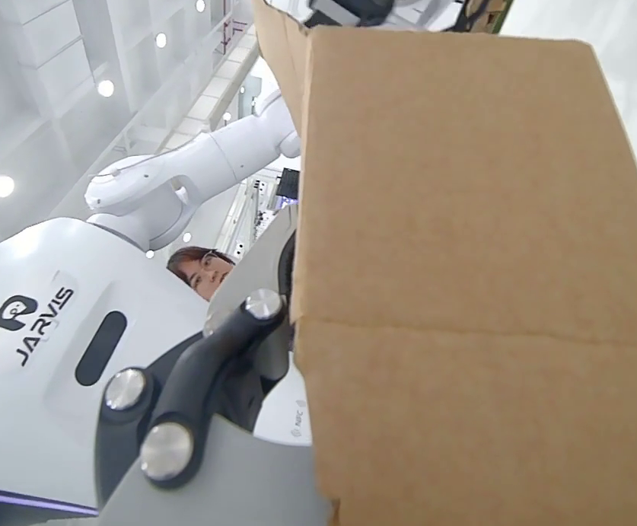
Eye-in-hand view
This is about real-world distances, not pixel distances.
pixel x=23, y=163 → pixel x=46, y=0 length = 1953mm
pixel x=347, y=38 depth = 86mm
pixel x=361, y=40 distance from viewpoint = 86mm
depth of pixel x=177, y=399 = 68mm
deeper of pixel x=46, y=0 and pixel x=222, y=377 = pixel x=46, y=0
